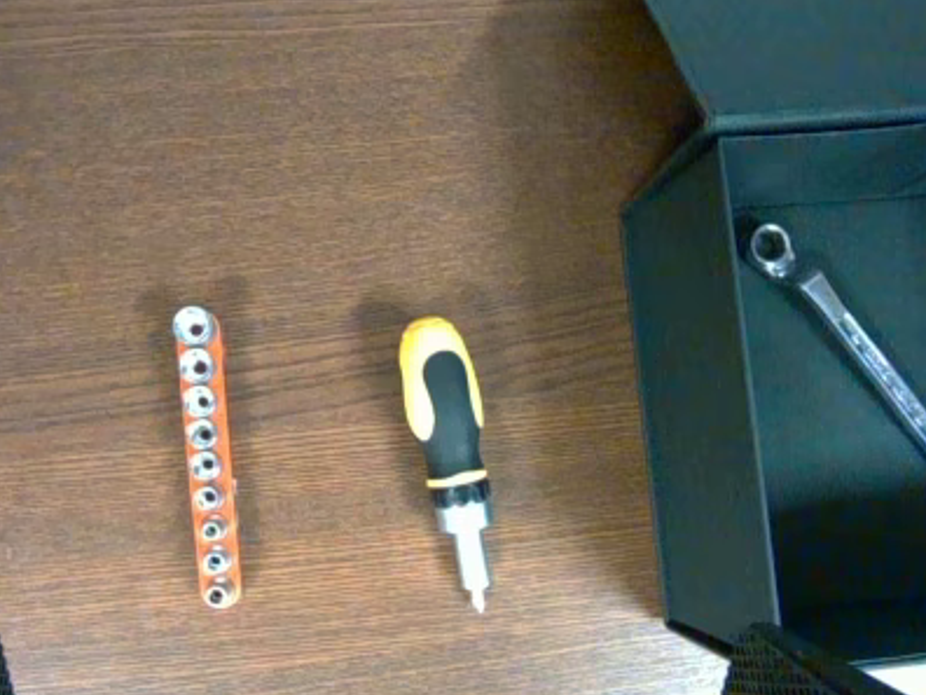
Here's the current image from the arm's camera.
Identify whether the screwdriver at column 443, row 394 is left or right of the gripper in the image. Use a full sentence.
Answer: The side of the gripper that the screwdriver is on is the right.
On which side, left or right, of the fingers is the wrench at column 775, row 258? Use a full sentence.
Answer: To bring the tool in line with the wrench, nudge it right.
Would moving the gripper 10 centimeters in its pointing direction leave it still before the wrench?
Answer: yep
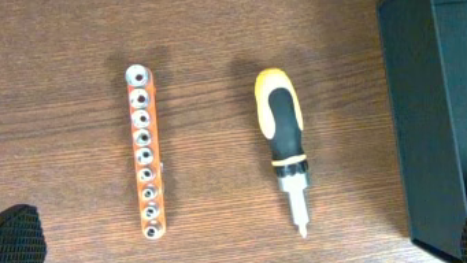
Identify whether the screwdriver is left or right of the gripper in the image. Use a full sentence.
Answer: The side of the gripper that the screwdriver is on is the right.
Would moving the gripper 30 centimeters in its pointing direction leave it still before the screwdriver?
Answer: nope
